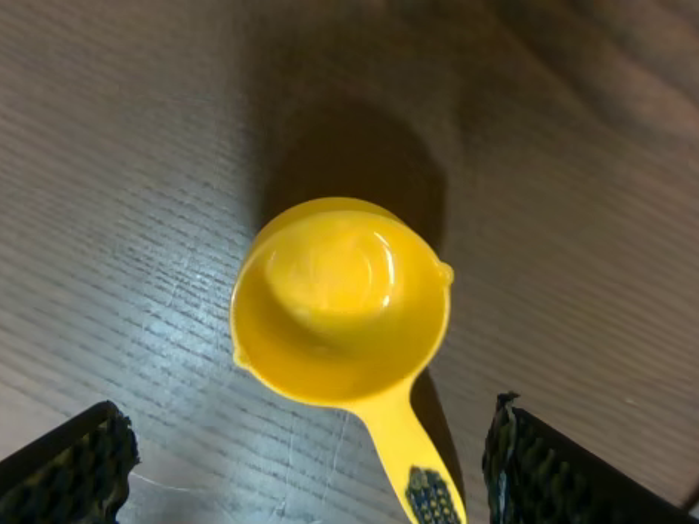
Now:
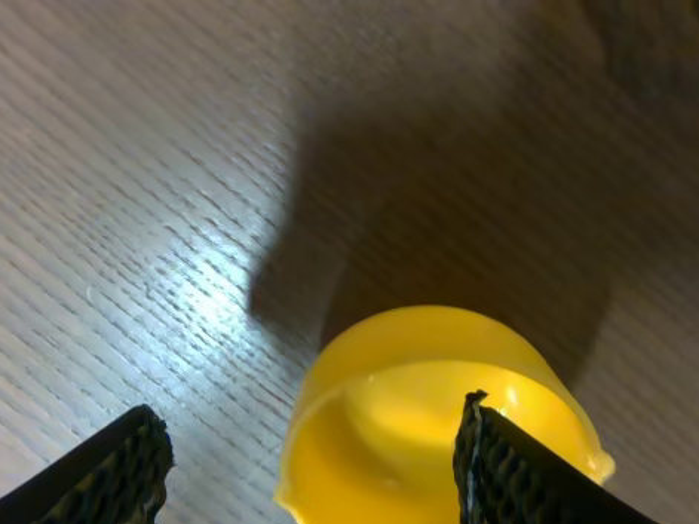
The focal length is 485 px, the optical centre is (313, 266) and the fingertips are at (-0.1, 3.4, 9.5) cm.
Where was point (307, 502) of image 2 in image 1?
[261, 362]
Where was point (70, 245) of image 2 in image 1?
[44, 232]
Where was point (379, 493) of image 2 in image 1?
[317, 359]
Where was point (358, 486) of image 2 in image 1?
[301, 350]
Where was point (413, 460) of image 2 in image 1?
[337, 331]
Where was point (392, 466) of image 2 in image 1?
[321, 337]
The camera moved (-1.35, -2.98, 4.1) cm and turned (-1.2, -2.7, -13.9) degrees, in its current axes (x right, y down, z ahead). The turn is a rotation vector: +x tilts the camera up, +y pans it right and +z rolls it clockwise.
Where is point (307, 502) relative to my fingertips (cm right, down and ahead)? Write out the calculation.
Match in image 1: (261, 362)
Lens distortion: small
With the camera's turn undone = (261, 362) rotated by (1.2, 2.7, 13.9) degrees = (264, 339)
Shift in y = 339 − 502 = -163 px
Pixels from centre = 339 − 266 = 73 px
Depth = (focal length × move down − pixels from centre × move ahead) ÷ shift = (485 × (-2.98) − 73 × 4.1) ÷ (-163) = (-1445.3 − 299.3) ÷ (-163) = -1744.6 ÷ (-163) = 10.7 cm
Right of the camera = (x − centre x) × depth ÷ focal length = (307 − 313) × 10.7 ÷ 485 = -0.1 cm
Down from the camera = (y − centre y) × depth ÷ focal length = (502 − 266) × 10.7 ÷ 485 = 5.2 cm
Offset = (right, down, depth) − fingertips = (-0.1, 5.2, 10.7) − (-0.1, 3.4, 9.5) = (0.0, 1.8, 1.2) cm
Would the fingertips close on that exact spot? no
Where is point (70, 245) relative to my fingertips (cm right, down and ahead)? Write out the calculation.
Match in image 1: (44, 232)
Lens distortion: small
With the camera's turn undone = (44, 232) rotated by (1.2, 2.7, 13.9) degrees = (89, 163)
Shift in y = 163 − 245 = -82 px
Pixels from centre = 163 − 266 = -103 px
Depth = (focal length × move down − pixels from centre × move ahead) ÷ shift = (485 × (-2.98) − (-103) × 4.1) ÷ (-82) = (-1445.3 − (-422.3)) ÷ (-82) = -1023 ÷ (-82) = 12.5 cm
Right of the camera = (x − centre x) × depth ÷ focal length = (70 − 313) × 12.5 ÷ 485 = -6.3 cm
Down from the camera = (y − centre y) × depth ÷ focal length = (245 − 266) × 12.5 ÷ 485 = -0.5 cm
Offset = (right, down, depth) − fingertips = (-6.3, -0.5, 12.5) − (-0.1, 3.4, 9.5) = (-6.2, -3.9, 3.0) cm
Would the fingertips close on that exact spot? no
